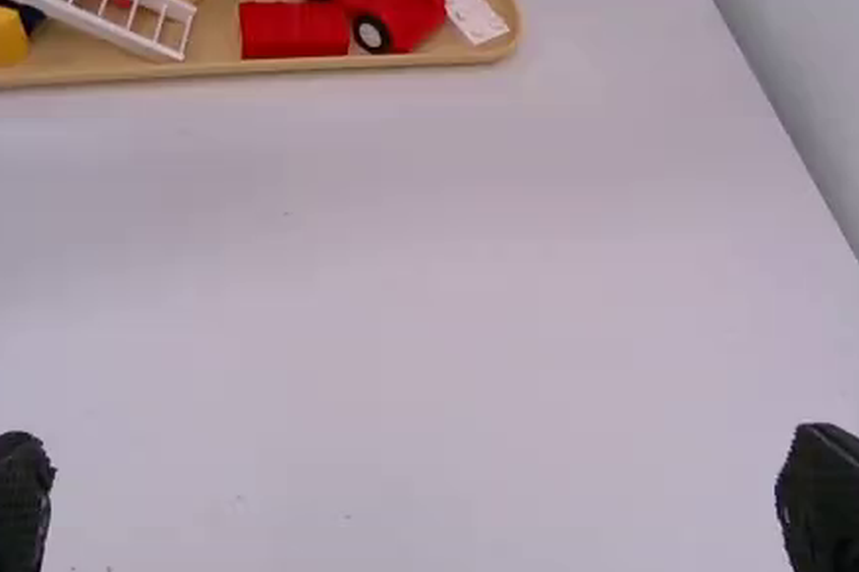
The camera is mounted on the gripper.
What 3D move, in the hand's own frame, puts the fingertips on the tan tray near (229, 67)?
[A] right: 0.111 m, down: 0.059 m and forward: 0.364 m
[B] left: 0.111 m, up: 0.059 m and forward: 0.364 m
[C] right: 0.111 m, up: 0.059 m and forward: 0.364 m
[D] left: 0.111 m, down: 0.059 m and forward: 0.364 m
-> [D] left: 0.111 m, down: 0.059 m and forward: 0.364 m
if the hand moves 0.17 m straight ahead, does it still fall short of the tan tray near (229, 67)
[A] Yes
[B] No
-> [A] Yes
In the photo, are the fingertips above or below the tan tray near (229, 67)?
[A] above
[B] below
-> [B] below
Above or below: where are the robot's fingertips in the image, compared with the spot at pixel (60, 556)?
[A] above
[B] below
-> [A] above
